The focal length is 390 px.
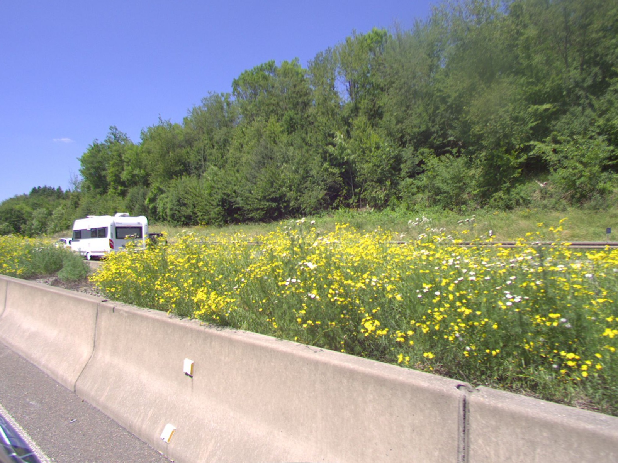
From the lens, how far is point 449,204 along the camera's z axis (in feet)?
105

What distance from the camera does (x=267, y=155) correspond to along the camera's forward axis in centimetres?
4276

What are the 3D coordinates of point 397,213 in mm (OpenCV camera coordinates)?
(7595, -1460, 33325)

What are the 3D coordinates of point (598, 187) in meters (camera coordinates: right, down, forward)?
(17.70, -2.63, 23.93)

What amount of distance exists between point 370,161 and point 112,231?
22.2 m

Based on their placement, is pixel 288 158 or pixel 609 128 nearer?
pixel 609 128

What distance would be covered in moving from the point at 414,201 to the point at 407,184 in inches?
130

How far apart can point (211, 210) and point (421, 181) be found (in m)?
24.3

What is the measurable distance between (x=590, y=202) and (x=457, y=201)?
872 centimetres

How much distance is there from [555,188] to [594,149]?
2.98 m

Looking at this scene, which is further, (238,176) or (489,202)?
(238,176)

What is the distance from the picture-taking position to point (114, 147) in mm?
75354

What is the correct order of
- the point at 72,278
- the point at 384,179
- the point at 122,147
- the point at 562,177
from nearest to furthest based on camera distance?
1. the point at 72,278
2. the point at 562,177
3. the point at 384,179
4. the point at 122,147

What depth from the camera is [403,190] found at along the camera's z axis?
34.2 m

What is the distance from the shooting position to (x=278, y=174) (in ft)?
130

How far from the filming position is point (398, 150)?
3721 centimetres

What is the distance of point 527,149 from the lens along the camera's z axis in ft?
107

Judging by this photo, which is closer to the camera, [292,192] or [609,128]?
[609,128]

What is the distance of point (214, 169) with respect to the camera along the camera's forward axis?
47.2 meters

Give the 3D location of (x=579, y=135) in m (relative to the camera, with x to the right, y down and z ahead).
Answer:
(19.43, -6.72, 28.12)

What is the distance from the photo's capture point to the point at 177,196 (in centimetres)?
5079

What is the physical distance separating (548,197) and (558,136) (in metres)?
5.18

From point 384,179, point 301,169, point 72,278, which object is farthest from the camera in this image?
point 301,169
